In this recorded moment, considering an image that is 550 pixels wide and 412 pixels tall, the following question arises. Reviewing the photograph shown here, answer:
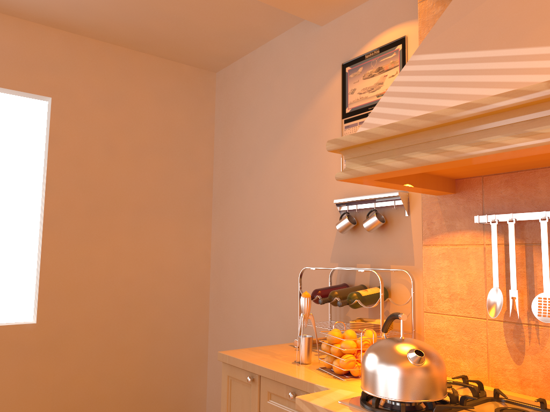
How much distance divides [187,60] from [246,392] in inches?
93.8

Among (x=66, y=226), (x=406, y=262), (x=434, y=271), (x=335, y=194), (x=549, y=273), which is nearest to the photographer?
(x=549, y=273)

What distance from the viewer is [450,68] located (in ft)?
4.40

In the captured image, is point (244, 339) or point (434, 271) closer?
point (434, 271)

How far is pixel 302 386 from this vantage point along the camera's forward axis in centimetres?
166

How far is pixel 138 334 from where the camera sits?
123 inches

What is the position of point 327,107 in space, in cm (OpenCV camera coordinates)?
(29, -54, 259)

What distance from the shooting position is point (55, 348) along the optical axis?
2824 millimetres

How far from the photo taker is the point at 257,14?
2756 millimetres

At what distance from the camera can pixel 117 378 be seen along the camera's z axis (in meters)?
3.03

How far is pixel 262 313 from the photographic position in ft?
9.61

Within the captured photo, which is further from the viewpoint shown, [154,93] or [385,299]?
[154,93]

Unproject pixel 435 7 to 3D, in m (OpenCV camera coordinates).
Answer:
(0.64, -0.79, 1.90)

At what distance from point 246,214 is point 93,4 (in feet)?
5.02

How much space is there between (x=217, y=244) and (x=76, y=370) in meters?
1.20

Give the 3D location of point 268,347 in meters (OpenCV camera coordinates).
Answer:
(-0.03, 0.67, 2.25)

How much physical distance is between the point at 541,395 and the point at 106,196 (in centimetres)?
258

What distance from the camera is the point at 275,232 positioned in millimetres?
2883

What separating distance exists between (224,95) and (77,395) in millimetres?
2218

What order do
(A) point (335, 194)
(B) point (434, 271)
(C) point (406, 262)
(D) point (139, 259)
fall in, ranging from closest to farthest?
(B) point (434, 271), (C) point (406, 262), (A) point (335, 194), (D) point (139, 259)

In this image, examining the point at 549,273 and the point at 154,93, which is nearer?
the point at 549,273

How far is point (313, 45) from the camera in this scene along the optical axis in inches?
107

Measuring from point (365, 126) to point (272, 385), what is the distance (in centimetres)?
104
